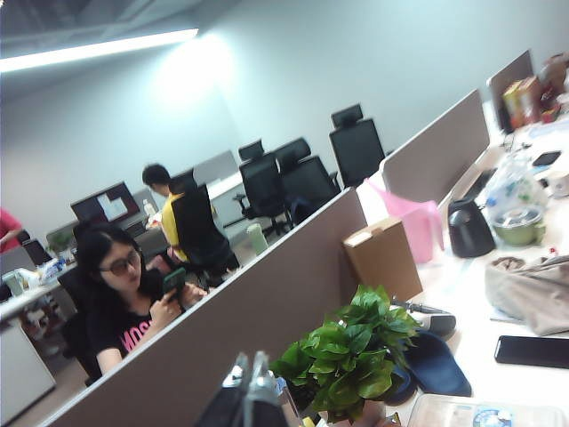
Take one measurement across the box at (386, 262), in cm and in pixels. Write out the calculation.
True span ≈ 17.7 cm
Endpoints: (356, 275), (410, 253)
Apparent span = √((410 - 356)² + (275 - 253)²) = 58 px
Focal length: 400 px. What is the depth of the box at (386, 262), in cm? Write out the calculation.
Distance from the camera = focal length · true span / apparent span = 400 · 17.7 / 58 = 122.1 cm
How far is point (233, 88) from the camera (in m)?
5.285
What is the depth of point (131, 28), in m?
4.648
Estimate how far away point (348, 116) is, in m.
4.028
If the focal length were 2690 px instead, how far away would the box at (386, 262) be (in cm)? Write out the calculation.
Distance from the camera = focal length · true span / apparent span = 2690 · 17.7 / 58 = 820.9 cm
